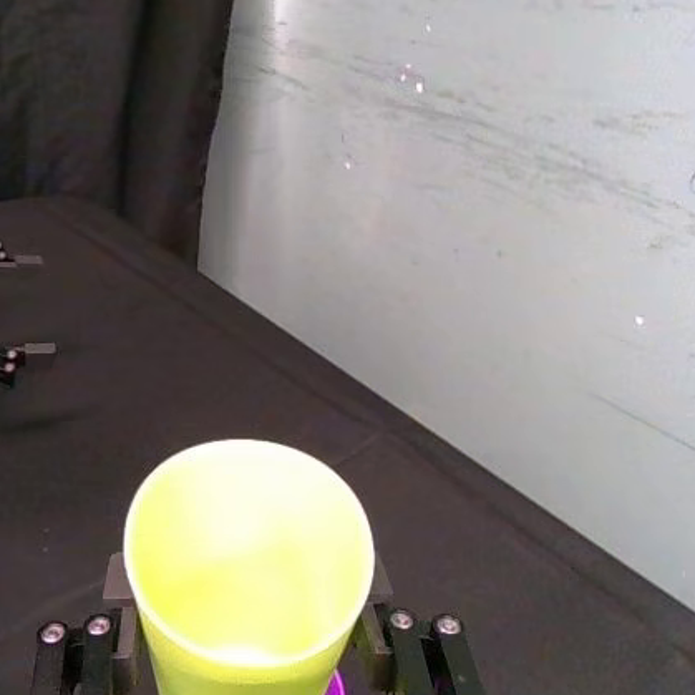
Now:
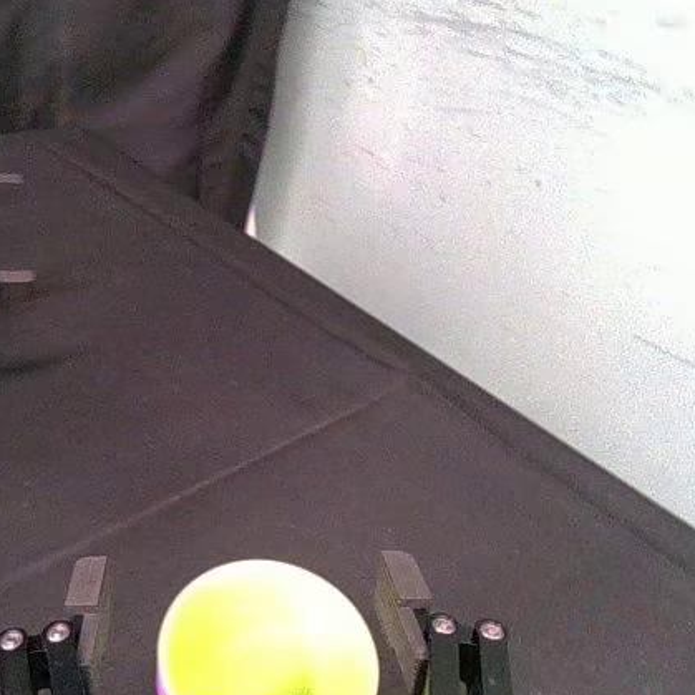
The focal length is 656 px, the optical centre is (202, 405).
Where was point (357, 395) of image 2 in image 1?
[338, 449]
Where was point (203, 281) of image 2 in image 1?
[199, 343]
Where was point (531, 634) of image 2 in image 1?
[488, 660]
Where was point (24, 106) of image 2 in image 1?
[30, 175]
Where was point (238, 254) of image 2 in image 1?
[231, 319]
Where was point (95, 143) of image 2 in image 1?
[96, 210]
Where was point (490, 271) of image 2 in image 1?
[459, 330]
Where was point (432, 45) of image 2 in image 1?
[403, 129]
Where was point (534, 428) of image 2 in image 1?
[494, 479]
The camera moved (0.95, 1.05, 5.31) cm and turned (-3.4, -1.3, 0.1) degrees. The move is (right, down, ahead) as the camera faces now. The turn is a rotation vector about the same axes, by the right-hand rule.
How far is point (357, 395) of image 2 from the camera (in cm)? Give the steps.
Same point in image 1: (338, 449)
Lens distortion: small
Without the rotation = (338, 449) rotated by (3.4, 1.3, -0.1) degrees = (353, 410)
Disparity in y = 410 - 395 = 15 px
Pixels from centre = 410 - 405 = 5 px
Depth = (focal length × move down - pixels from centre × move ahead) / disparity = (656 × 1.05 - 5 × 5.31) / 15 = (688.8 - 26.55) / 15 = 662.25 / 15 = 44.1 cm
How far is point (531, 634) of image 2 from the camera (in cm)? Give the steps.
Same point in image 1: (488, 660)
Lens distortion: small
Without the rotation = (488, 660) rotated by (3.4, 1.3, -0.1) degrees = (500, 618)
Disparity in x = 500 - 531 = -31 px
Pixels from centre = 500 - 202 = 298 px
Depth = (focal length × move right - pixels from centre × move ahead) / disparity = (656 × 0.95 - 298 × 5.31) / (-31) = (623.2 - 1582.38) / (-31) = -959.18 / (-31) = 30.9 cm
